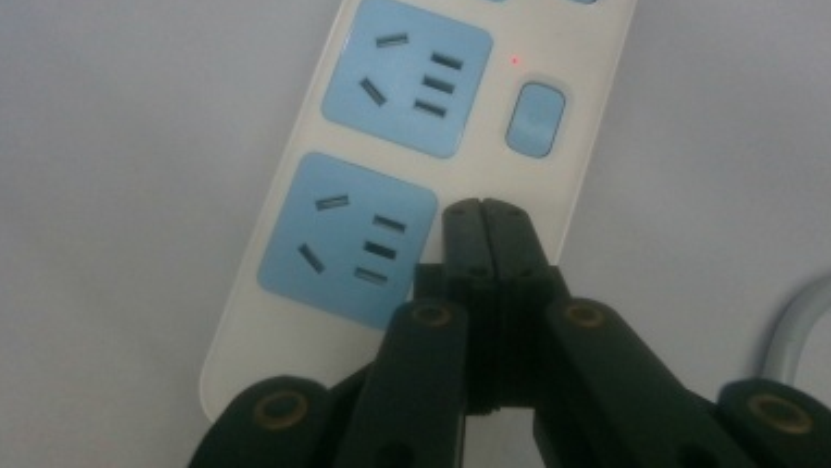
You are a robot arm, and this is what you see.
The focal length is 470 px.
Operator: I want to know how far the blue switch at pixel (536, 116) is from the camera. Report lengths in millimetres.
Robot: 115
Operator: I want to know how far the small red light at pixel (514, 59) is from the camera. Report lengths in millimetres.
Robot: 116
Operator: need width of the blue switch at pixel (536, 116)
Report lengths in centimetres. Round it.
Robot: 1
